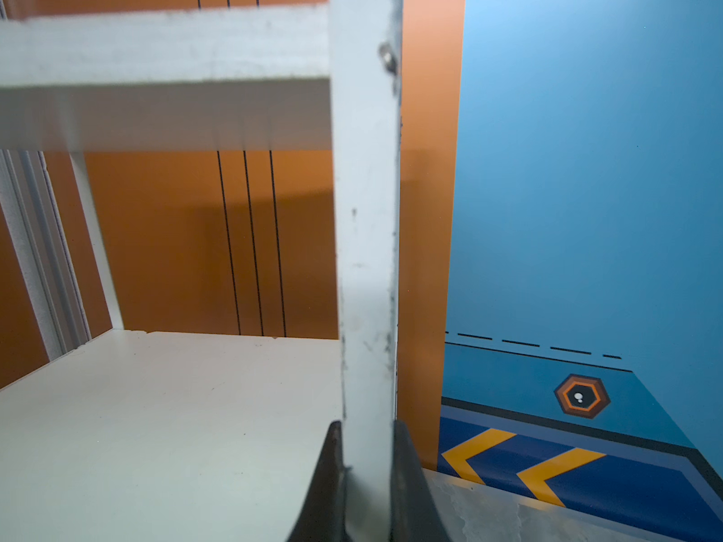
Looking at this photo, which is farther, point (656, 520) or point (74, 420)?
point (656, 520)

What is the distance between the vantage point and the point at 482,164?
0.893ft

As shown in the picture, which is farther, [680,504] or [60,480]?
[680,504]

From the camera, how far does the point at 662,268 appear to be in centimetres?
24.6

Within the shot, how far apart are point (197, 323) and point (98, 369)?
0.200 m

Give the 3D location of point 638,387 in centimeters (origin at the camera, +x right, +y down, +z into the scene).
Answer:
(26.0, 10.2, 27.6)

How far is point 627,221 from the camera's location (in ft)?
0.805

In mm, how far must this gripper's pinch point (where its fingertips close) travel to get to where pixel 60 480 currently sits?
183

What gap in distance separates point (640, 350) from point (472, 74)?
27.8 centimetres

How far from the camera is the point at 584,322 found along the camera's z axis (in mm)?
278

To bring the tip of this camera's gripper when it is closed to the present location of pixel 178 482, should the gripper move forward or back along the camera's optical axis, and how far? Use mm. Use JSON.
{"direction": "forward", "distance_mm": 68}

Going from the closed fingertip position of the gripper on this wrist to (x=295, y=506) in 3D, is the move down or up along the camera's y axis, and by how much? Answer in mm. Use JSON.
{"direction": "down", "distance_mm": 57}

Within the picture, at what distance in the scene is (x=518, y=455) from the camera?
0.334m

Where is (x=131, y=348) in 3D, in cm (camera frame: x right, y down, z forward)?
(-20.8, 6.5, 28.8)

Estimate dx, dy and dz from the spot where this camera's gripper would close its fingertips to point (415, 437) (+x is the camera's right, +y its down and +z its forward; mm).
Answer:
(63, 142, 279)

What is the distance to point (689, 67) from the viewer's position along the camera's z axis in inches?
8.18

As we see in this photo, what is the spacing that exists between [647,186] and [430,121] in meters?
0.185

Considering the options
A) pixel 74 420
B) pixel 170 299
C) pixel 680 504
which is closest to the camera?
pixel 74 420

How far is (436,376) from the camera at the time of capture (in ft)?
1.132

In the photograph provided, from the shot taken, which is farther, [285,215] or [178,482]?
[285,215]

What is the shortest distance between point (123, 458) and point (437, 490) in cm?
29.1

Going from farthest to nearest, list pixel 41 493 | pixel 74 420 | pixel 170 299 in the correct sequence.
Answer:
pixel 170 299, pixel 74 420, pixel 41 493

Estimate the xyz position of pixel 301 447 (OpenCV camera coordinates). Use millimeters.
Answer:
(-34, 95, 180)

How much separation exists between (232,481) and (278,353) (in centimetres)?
11.4

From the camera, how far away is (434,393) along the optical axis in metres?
0.351

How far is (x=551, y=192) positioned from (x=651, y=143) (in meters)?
0.075

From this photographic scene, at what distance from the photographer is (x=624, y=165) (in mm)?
236
